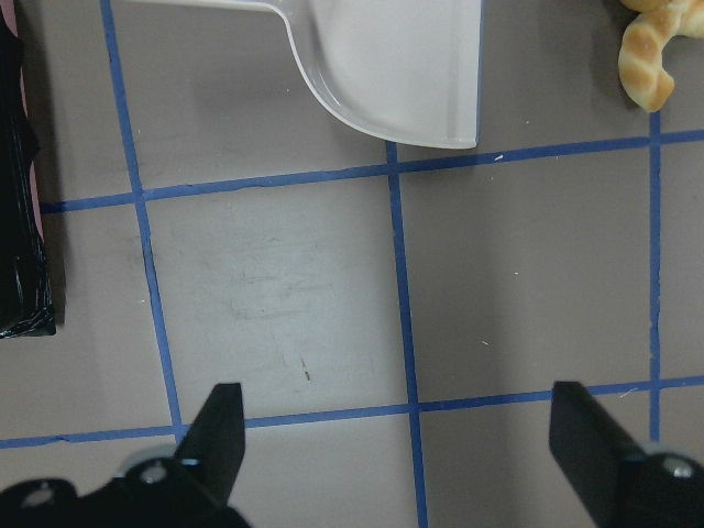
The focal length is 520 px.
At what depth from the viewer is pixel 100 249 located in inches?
19.30

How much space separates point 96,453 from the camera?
1.733 ft

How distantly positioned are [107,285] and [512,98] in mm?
418

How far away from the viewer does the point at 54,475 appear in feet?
1.750

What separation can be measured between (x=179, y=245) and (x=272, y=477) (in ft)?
0.835

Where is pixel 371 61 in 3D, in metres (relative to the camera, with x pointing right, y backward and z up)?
(0.009, -0.454, 0.178)

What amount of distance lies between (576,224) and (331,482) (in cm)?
35.3

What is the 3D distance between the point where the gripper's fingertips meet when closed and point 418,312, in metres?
0.341

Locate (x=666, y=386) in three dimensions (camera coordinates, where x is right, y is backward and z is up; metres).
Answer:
(0.302, -0.508, -0.123)

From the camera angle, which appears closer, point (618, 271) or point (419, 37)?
point (419, 37)

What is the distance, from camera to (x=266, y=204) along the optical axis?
1.577 ft

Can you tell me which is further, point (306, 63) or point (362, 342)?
point (362, 342)

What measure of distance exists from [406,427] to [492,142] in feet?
0.950

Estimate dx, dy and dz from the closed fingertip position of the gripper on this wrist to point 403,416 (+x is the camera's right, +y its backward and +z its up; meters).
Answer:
(0.031, -0.357, -0.116)

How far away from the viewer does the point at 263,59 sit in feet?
1.503

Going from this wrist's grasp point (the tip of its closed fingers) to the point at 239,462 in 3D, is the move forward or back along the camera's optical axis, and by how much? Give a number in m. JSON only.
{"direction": "back", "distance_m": 0.020}

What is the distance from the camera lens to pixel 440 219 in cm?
48.1

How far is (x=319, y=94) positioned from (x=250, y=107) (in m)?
0.070

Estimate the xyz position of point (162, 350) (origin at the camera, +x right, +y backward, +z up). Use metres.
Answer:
(-0.196, -0.508, -0.087)

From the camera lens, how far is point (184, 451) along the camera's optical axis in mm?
108

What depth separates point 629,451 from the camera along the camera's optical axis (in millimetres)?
109

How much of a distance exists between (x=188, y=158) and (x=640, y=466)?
452 millimetres

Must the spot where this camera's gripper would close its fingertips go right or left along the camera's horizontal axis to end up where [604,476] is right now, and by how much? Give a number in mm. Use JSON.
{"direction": "right", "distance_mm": 42}

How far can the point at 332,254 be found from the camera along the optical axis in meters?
0.488
